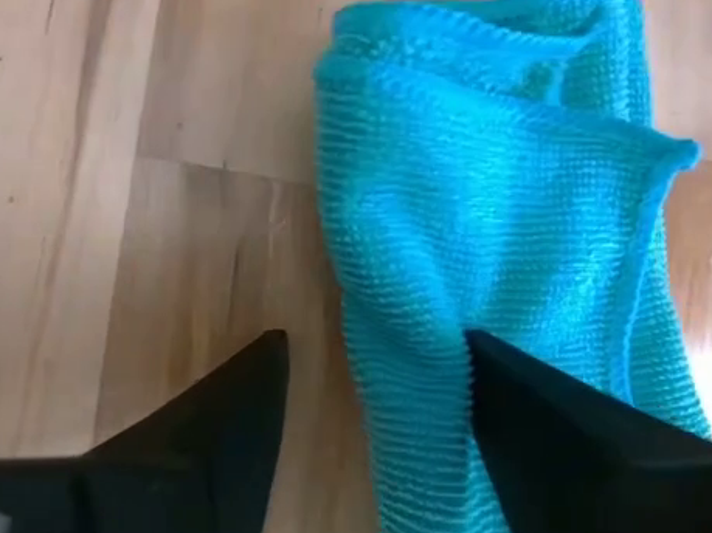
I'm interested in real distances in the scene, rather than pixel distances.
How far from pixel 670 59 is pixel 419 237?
104mm

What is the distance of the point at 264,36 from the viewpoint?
4.12 inches

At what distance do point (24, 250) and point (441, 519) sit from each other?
92mm

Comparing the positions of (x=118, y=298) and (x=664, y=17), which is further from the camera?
(x=664, y=17)

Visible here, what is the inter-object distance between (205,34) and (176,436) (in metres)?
0.079

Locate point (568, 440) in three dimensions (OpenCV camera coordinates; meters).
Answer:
(0.028, 0.023, 0.068)

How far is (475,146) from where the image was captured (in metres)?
0.110

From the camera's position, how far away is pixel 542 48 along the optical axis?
11.4 centimetres

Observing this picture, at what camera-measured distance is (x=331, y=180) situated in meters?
0.098

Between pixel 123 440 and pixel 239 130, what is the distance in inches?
2.57

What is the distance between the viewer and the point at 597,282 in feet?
0.390

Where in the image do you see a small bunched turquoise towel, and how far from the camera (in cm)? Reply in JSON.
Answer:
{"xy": [508, 251], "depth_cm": 11.4}

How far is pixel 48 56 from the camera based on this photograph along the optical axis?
0.295ft

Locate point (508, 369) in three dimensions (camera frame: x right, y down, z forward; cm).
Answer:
(2.5, 1.7, 8.6)

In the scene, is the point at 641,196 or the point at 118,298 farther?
the point at 641,196

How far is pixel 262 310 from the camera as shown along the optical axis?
103 mm

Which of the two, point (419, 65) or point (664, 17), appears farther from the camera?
point (664, 17)

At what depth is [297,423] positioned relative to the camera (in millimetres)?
104
